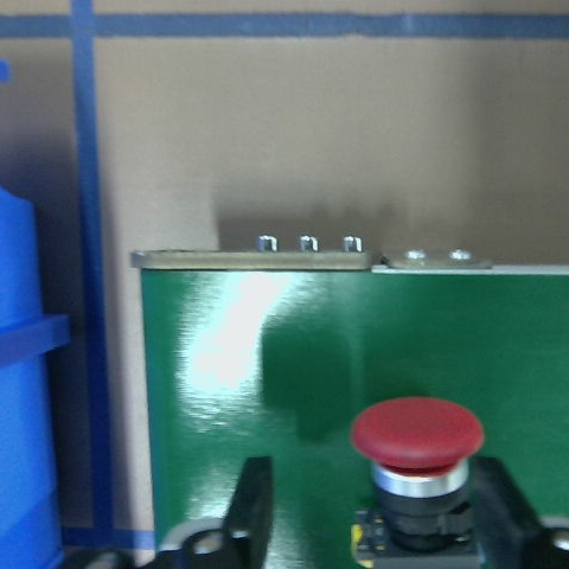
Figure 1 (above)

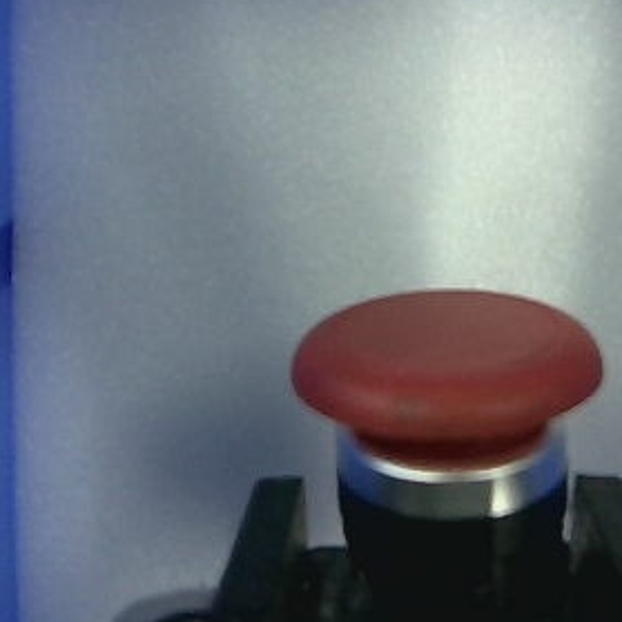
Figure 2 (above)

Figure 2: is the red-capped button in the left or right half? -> right
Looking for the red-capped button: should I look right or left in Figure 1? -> right
